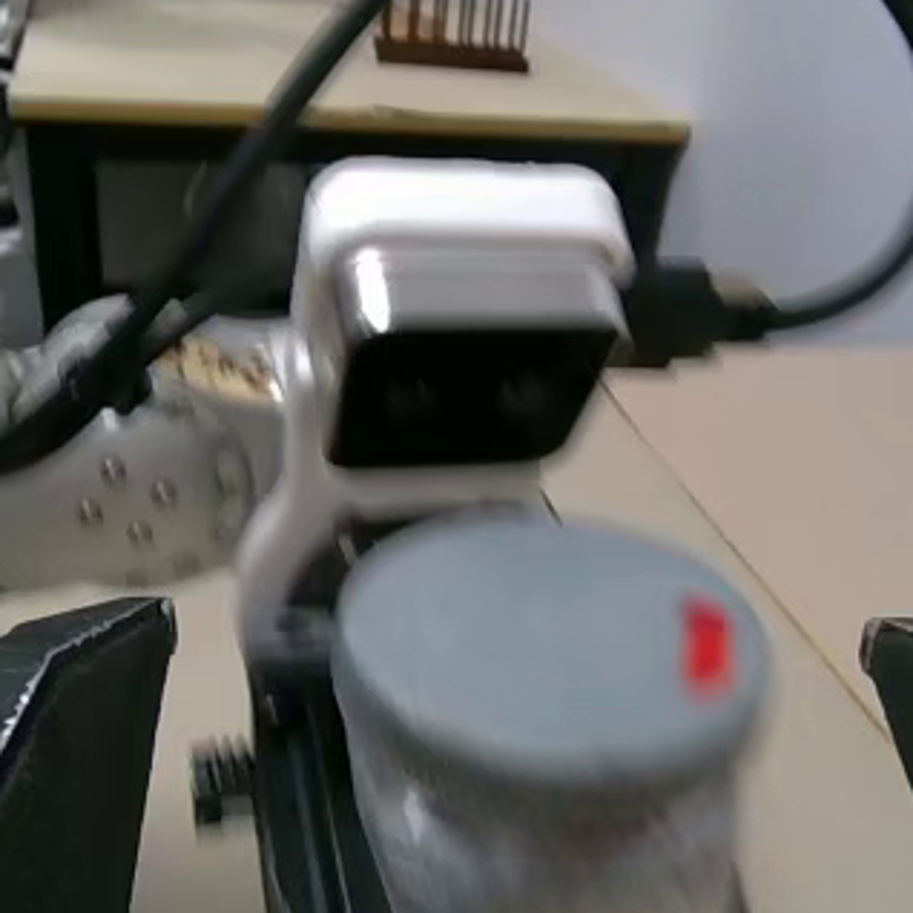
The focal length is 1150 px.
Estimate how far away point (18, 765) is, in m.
0.068
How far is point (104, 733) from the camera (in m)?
0.084
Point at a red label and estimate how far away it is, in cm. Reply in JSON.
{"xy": [707, 624], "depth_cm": 12.2}
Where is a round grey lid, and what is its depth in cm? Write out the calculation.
Position in the image: (521, 656)
Edge pixels: (334, 652), (767, 667)
Apparent span = sqrt((767 - 334)^2 + (667 - 652)^2) = 433 px
Real span: about 4.5 cm
Depth = focal length * real span / apparent span = 1150 * 4.5 / 433 = 12.0 cm
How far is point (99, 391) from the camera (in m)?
0.198
